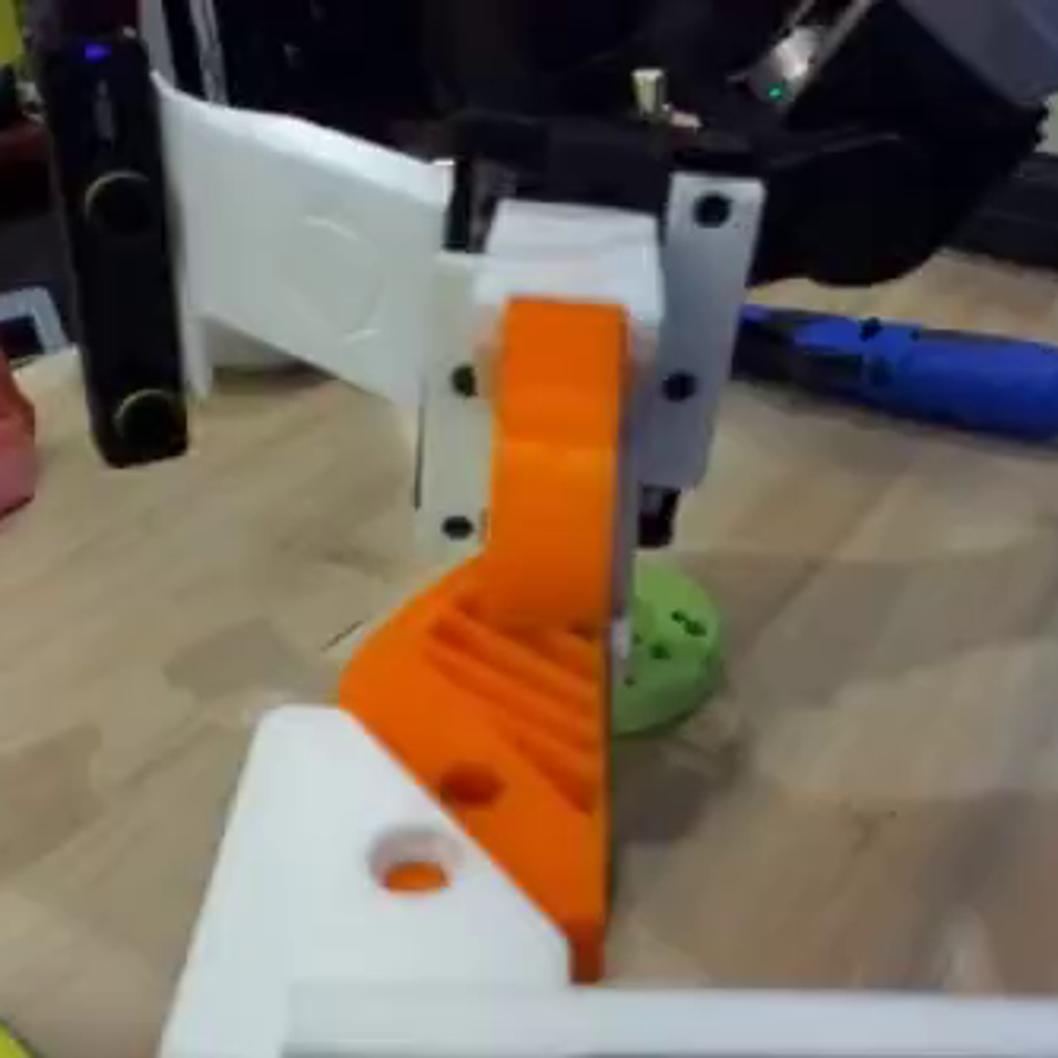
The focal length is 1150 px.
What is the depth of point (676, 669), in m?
0.409
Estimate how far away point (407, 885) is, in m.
0.138
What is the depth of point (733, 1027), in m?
0.102
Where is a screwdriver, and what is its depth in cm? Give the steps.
Pixel: (999, 384)
Edges: (940, 423), (954, 335)
Apparent size = sqrt((954 - 940)^2 + (423 - 335)^2) = 89 px
Real size: about 4.3 cm
Distance = focal length * real size / apparent size = 1150 * 4.3 / 89 = 55.6 cm
